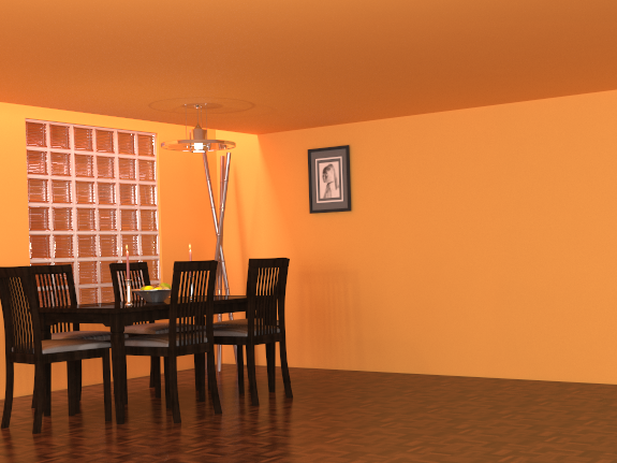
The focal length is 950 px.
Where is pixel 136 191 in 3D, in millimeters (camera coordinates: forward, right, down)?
(6797, -1193, -275)

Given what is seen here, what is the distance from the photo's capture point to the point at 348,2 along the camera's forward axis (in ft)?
11.3

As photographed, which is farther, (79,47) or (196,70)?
(196,70)

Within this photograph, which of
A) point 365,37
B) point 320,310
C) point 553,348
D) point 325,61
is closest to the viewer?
point 365,37

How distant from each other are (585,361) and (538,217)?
0.91m

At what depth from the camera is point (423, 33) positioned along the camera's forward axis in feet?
13.0

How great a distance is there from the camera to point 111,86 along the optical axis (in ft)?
16.6

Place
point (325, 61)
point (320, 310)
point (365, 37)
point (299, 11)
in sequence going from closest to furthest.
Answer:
point (299, 11)
point (365, 37)
point (325, 61)
point (320, 310)

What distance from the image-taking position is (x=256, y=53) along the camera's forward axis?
429cm

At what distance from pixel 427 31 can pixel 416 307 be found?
2.71 m

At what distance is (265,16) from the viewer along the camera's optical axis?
3.64m

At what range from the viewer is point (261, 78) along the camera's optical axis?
4911 mm

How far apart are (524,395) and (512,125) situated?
1715 mm

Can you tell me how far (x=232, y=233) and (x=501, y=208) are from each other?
229 centimetres

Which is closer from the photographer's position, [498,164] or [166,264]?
[498,164]

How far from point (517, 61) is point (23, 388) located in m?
3.59

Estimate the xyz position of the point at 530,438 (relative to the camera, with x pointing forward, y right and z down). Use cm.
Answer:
(396, 94, 88)

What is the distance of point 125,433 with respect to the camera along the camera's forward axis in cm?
454

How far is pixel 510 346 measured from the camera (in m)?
5.84

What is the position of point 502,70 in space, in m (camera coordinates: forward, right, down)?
(4.78, 0.98, -0.82)

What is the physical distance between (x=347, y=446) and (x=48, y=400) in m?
1.93

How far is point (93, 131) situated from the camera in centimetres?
652

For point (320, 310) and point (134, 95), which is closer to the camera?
point (134, 95)
